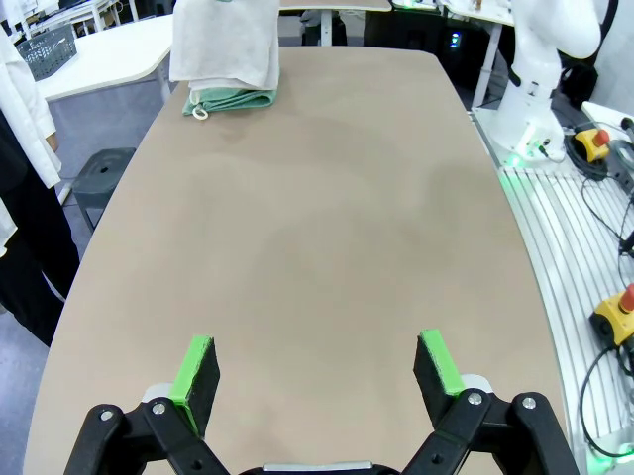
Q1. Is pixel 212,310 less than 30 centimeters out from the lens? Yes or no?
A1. No.

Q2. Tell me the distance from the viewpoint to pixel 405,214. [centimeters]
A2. Around 45.9 centimeters.

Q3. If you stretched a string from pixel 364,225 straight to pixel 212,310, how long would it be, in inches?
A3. Around 8.3 inches.

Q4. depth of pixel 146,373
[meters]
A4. Around 0.333 meters.

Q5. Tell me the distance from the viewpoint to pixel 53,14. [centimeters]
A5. Around 211.5 centimeters.

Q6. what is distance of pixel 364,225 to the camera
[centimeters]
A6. Around 44.9 centimeters.

